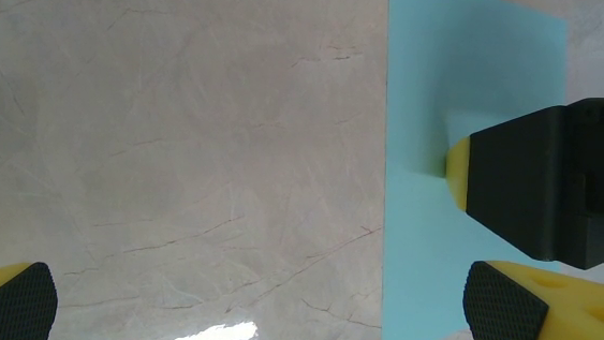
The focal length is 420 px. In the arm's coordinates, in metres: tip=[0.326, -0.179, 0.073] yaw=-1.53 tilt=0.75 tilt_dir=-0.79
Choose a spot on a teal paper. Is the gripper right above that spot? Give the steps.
Teal paper: pixel (479, 59)
Going straight down, the gripper lands at: (161, 235)
Offset right in the picture ≈ 0.187 m
Offset up in the picture ≈ 0.074 m
Picture right, in the arm's axes = (cos(yaw), sin(yaw)) = (cos(-1.53), sin(-1.53)) = (0.041, -0.999)
Picture up, in the arm's axes = (-sin(yaw), cos(yaw)) = (0.999, 0.041)
Move = offset right × picture right + offset up × picture up = 0.187 × (0.041, -0.999) + 0.074 × (0.999, 0.041) = (0.082, -0.184) m
New position = tip + move = (0.326, -0.179) + (0.082, -0.184) = (0.408, -0.363) m
Distance to move = √(0.082² + (-0.184)²) = 0.201 m
Lined up (within 0.02 m)? 0.201 ≥ 0.02, so no
